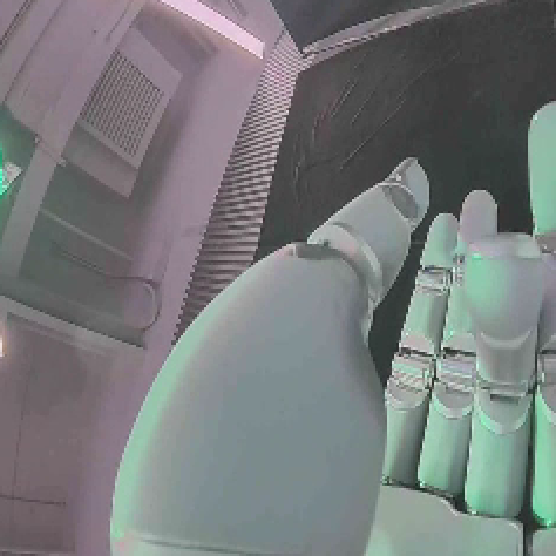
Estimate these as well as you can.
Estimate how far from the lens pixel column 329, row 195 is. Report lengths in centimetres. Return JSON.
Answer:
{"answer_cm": 102.2}
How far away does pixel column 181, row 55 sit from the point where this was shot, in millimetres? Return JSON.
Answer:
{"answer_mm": 1956}
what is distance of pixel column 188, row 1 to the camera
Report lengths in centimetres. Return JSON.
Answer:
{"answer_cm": 136.7}
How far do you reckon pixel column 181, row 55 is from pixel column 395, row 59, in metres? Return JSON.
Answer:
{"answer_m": 1.531}
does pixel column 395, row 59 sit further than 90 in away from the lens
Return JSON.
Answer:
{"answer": false}
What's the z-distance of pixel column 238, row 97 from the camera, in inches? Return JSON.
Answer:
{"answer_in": 69.7}
